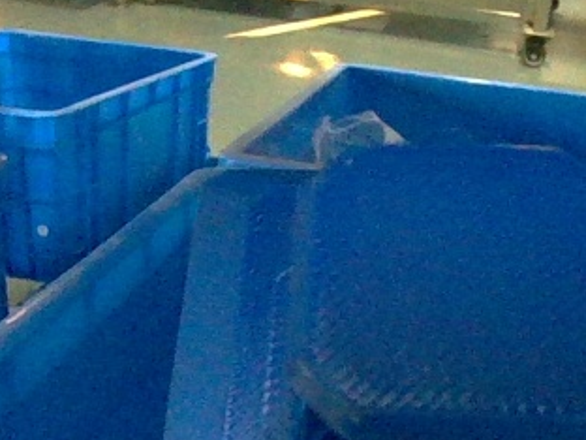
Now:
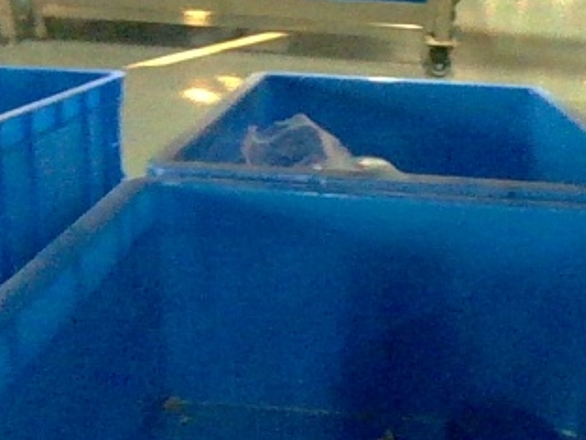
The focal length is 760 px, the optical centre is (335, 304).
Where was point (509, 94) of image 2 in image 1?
[578, 104]
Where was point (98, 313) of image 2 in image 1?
[163, 285]
